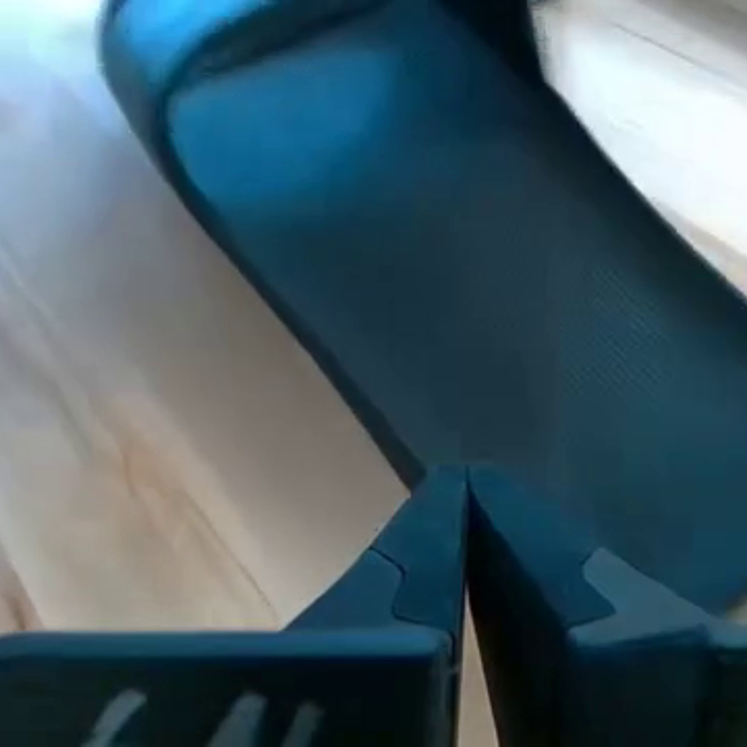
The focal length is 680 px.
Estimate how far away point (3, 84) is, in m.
0.26
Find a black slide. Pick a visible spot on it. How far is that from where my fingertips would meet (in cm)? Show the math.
Where the fingertips would meet: pixel (472, 491), depth ≈ 10.9 cm
Black slide: pixel (534, 343), depth ≈ 17.1 cm
Ahead = object depth - fingertip depth = 17.1 - 10.9 = 6.2 cm
Right of the fingertips ≈ 2.2 cm
Down from the fingertips ≈ -2.7 cm
Total distance = √(ahead² + right² + down²) = √(6.2² + 2.2² + (-2.7)²) = 7.1 cm
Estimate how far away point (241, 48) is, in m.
0.22
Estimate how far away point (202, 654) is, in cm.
3.5
